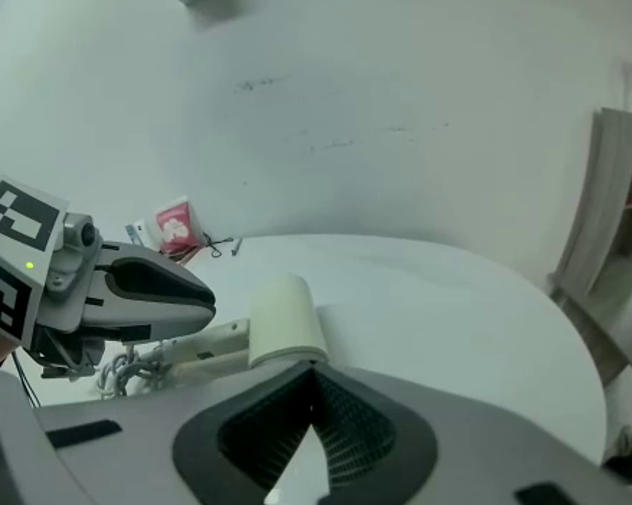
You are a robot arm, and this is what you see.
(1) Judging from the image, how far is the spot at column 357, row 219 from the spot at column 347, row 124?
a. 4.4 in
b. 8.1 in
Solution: b
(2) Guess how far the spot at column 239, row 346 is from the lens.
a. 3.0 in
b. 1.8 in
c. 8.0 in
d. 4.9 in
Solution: c
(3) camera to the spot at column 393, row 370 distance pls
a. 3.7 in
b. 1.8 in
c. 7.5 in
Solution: c
